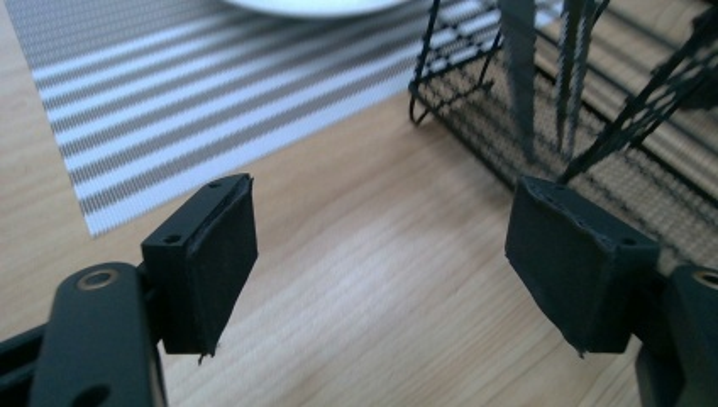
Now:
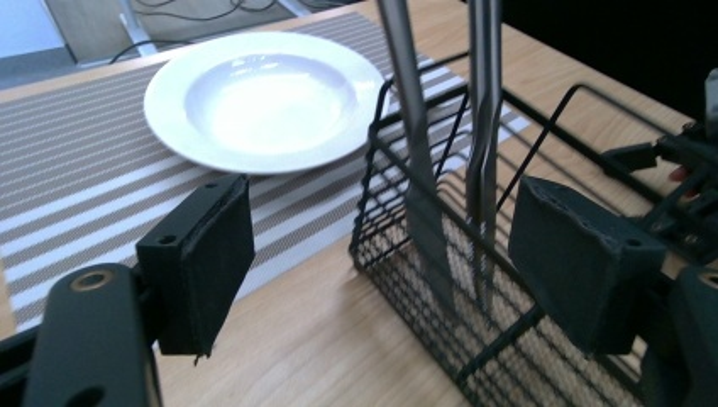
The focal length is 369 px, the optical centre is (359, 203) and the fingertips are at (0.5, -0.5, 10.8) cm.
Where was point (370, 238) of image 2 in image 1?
[431, 87]
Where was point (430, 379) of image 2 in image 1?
[497, 224]
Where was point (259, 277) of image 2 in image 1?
[304, 128]
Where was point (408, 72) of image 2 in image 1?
out of view
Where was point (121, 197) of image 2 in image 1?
[155, 51]
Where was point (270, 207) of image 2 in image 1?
[315, 64]
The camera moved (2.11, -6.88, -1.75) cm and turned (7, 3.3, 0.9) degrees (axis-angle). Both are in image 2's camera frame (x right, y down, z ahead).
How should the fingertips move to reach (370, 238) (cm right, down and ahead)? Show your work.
Match in image 1: (431, 87)
Lens distortion: small
With the camera's turn undone = (431, 87) rotated by (-7, -3.3, -0.9) degrees = (406, 135)
Shift in y = 135 - 238 = -103 px
Pixels from centre = 135 - 203 = -68 px
Depth = (focal length * move down - pixels from centre * move ahead) / shift = (369 * (-6.88) - (-68) * (-1.75)) / (-103) = (-2538.72 - 119) / (-103) = -2657.72 / (-103) = 25.8 cm
Right of the camera = (x - centre x) * depth / focal length = (370 - 359) * 25.8 / 369 = 0.8 cm
Down from the camera = (y - centre y) * depth / focal length = (238 - 203) * 25.8 / 369 = 2.4 cm
From the fingertips = (right, down, depth) - fingertips = (0.8, 2.4, 25.8) - (0.5, -0.5, 10.8) = (0.3, 2.9, 15.0) cm
Between the fingers? no
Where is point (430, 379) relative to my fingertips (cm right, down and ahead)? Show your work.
Match in image 1: (497, 224)
Lens distortion: small
With the camera's turn undone = (497, 224) rotated by (-7, -3.3, -0.9) degrees = (476, 267)
Shift in y = 267 - 379 = -112 px
Pixels from centre = 267 - 203 = 64 px
Depth = (focal length * move down - pixels from centre * move ahead) / shift = (369 * (-6.88) - 64 * (-1.75)) / (-112) = (-2538.72 - (-112)) / (-112) = -2426.72 / (-112) = 21.7 cm
Right of the camera = (x - centre x) * depth / focal length = (430 - 359) * 21.7 / 369 = 4.2 cm
Down from the camera = (y - centre y) * depth / focal length = (379 - 203) * 21.7 / 369 = 10.4 cm
From the fingertips = (right, down, depth) - fingertips = (4.2, 10.4, 21.7) - (0.5, -0.5, 10.8) = (3.7, 10.9, 10.9) cm
Between the fingers? no
